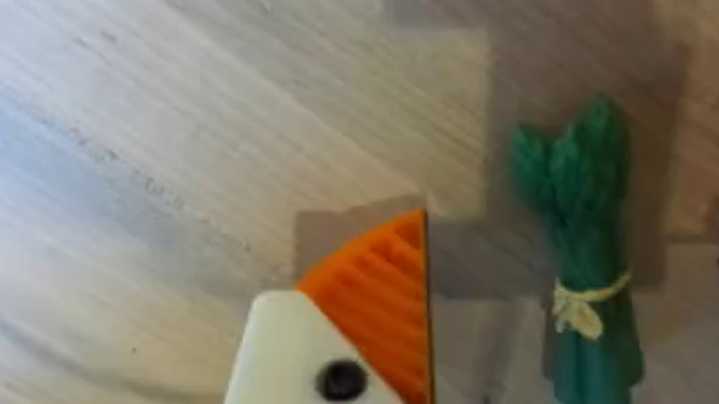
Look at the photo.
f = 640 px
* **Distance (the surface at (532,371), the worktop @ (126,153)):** 0.152 m.
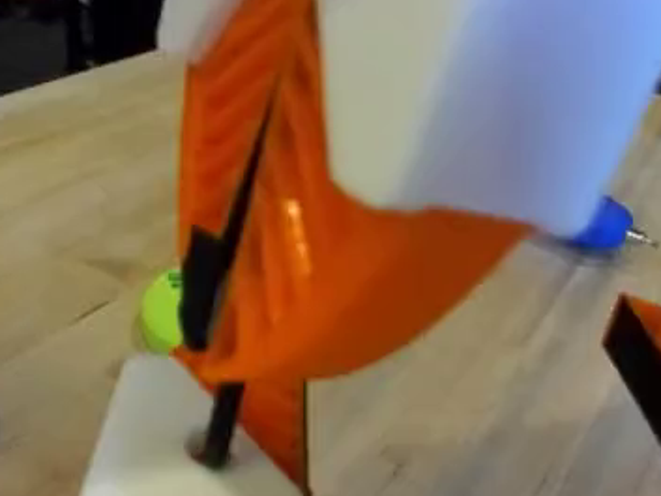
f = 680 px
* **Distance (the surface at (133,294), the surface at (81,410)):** 0.102 m.
